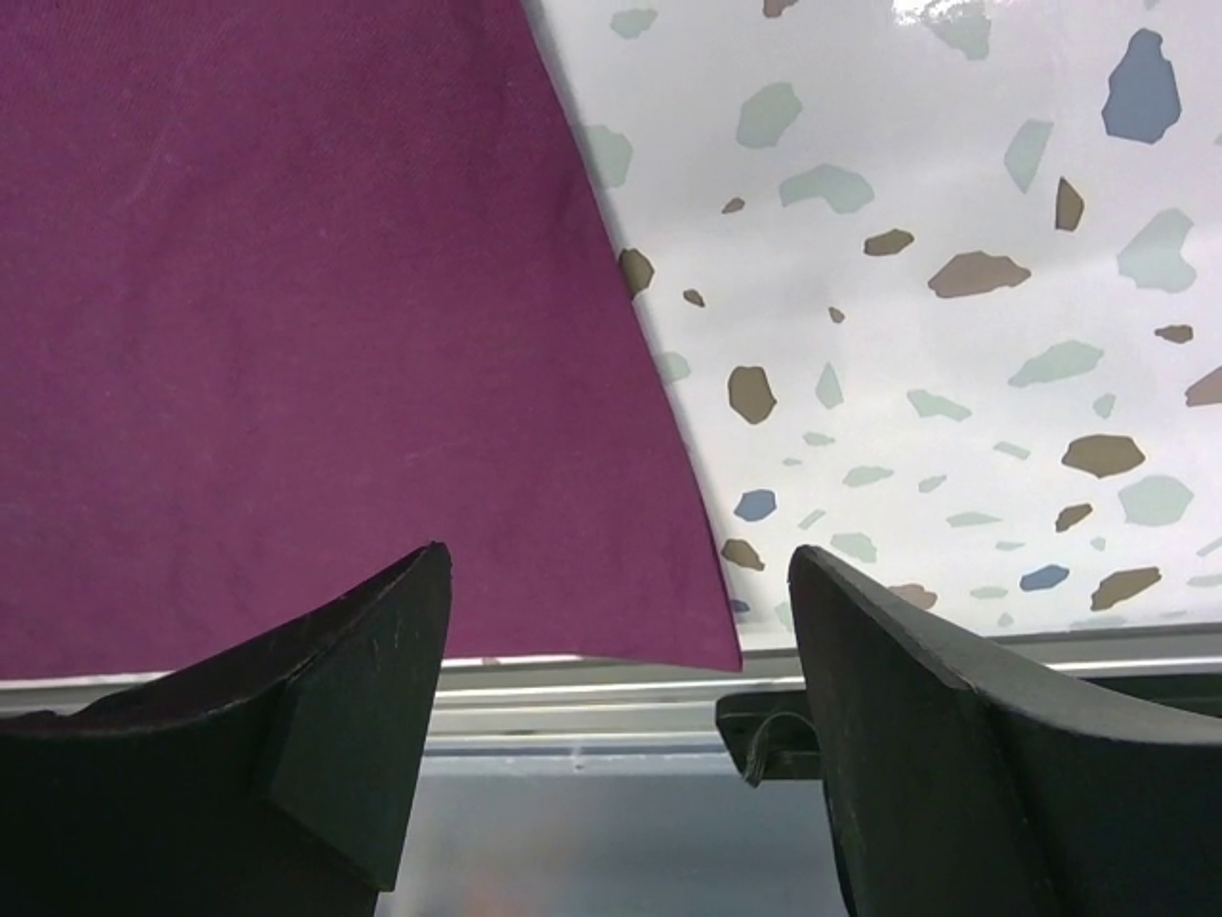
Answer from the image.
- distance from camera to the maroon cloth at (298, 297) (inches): 7.6
